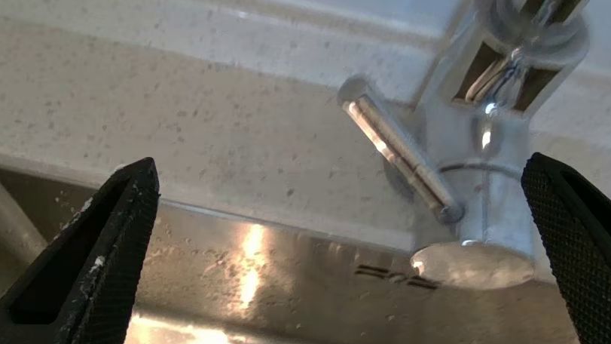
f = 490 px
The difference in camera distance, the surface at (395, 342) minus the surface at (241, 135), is 0.083 m.
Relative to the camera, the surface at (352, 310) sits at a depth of 0.349 m.
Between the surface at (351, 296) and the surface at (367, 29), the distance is 0.173 m.
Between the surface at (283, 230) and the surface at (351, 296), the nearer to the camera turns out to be the surface at (283, 230).
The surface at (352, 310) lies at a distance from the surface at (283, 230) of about 0.112 m.
